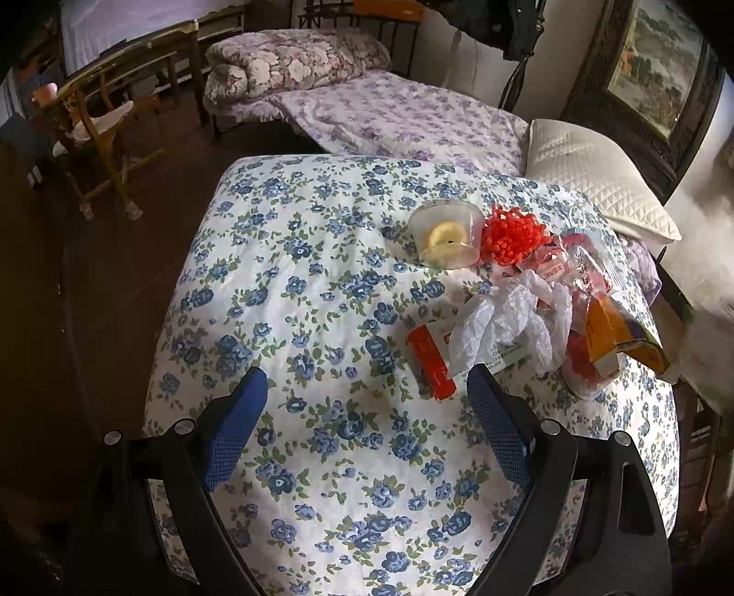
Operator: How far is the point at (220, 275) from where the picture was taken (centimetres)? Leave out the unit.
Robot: 19
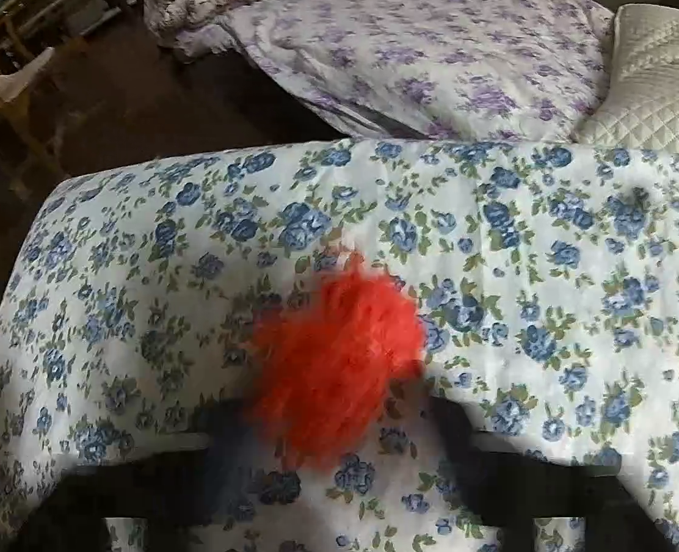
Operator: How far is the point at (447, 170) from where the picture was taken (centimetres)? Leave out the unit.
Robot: 18
